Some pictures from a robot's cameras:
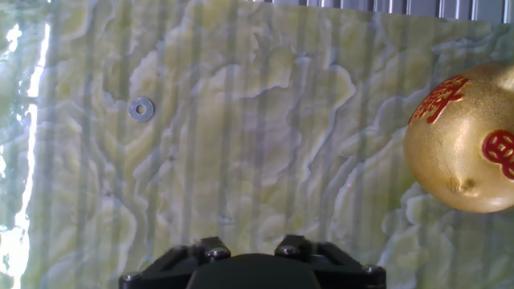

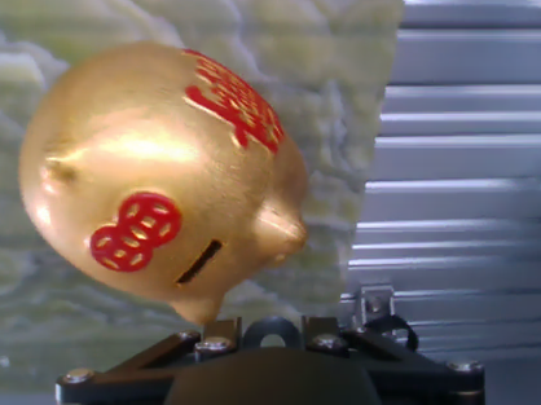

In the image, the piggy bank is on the left.
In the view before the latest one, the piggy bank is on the right.
